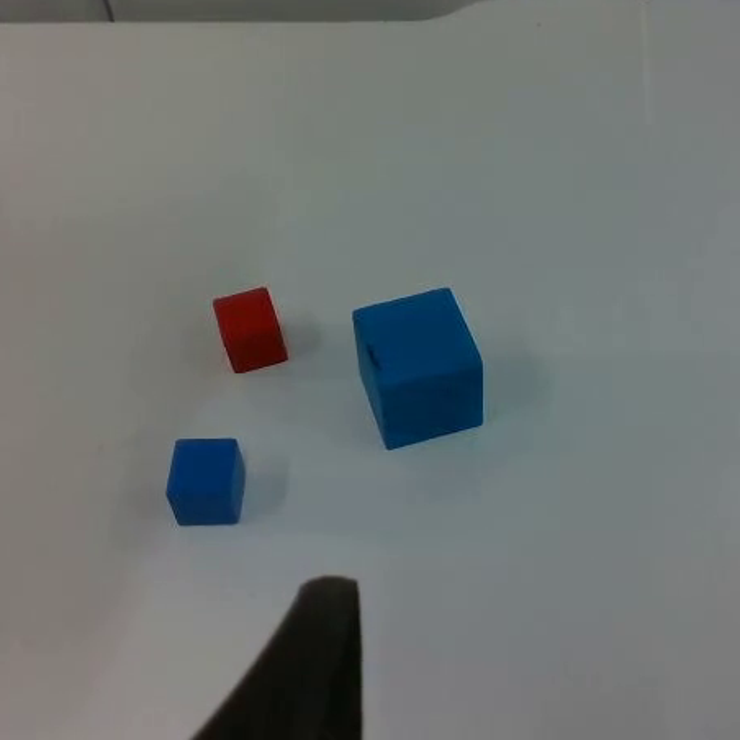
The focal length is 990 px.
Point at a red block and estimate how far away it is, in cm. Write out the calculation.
Position in the image: (248, 323)
Opposite edges: (239, 294), (260, 368)
Size in pixels = √((260 - 239)² + (368 - 294)²) = 77 px
Actual size ≈ 3.9 cm
Depth = focal length · actual size / size in pixels = 990 · 3.9 / 77 = 50.1 cm
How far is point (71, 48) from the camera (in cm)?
72.2
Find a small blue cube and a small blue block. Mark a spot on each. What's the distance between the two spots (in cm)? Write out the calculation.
Small blue cube: at (415, 346), depth ≈ 44.8 cm
Small blue block: at (208, 473), depth ≈ 43.7 cm
Gap in the image plane ≈ 10.7 cm
Depth gap = 44.8 - 43.7 = 1.1 cm
Straight-line distance = √(gap in the image plane² + depth gap²) = √(10.7² + 1.1²) = 10.8 cm
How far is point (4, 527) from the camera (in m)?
0.46
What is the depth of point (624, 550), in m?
0.43
